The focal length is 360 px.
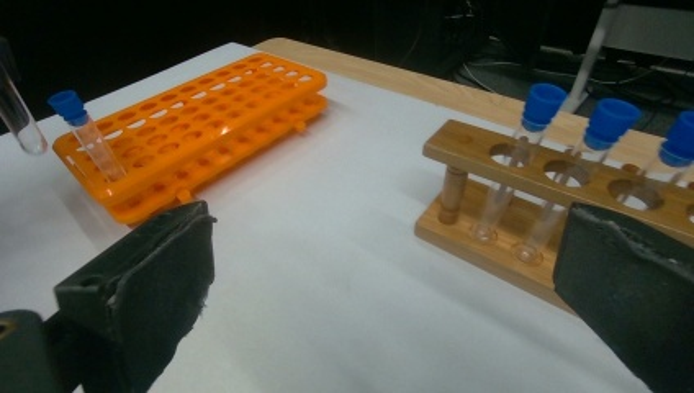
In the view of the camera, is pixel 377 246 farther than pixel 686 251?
Yes

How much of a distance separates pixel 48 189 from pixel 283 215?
0.250 metres

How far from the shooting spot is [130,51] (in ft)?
3.428

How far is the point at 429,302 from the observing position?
9.06 inches

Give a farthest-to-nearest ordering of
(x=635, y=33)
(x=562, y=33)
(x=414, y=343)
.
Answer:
(x=562, y=33), (x=635, y=33), (x=414, y=343)

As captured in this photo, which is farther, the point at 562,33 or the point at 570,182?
the point at 562,33

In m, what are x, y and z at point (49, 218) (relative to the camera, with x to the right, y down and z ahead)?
(-0.267, 0.021, 0.318)

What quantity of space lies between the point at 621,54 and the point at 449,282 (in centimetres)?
206.1

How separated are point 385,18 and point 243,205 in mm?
1420

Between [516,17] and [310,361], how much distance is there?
6.105 ft

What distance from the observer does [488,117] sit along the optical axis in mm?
420

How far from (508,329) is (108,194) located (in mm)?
290

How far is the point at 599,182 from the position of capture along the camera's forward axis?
177mm

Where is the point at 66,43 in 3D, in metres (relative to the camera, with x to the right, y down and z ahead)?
(-0.716, -0.390, 0.903)

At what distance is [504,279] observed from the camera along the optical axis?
236 mm

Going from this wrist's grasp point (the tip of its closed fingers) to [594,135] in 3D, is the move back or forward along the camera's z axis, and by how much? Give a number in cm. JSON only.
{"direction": "forward", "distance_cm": 4.9}

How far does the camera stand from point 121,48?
1.021 meters

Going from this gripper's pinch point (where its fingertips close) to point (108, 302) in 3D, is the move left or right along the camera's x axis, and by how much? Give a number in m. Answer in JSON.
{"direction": "left", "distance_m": 0.044}

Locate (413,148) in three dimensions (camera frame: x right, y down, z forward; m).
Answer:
(0.066, -0.047, 0.352)

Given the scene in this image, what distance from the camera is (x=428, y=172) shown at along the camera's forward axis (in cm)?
32.3

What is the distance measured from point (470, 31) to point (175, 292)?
205.3 centimetres

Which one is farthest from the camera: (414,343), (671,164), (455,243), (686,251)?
(455,243)

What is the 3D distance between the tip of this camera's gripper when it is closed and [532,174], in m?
0.117

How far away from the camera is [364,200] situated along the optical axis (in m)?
0.304

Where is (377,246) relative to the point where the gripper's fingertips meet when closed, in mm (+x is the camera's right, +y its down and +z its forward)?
(14, 31, 155)

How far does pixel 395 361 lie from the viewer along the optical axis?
205mm

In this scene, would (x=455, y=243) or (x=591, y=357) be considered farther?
(x=455, y=243)
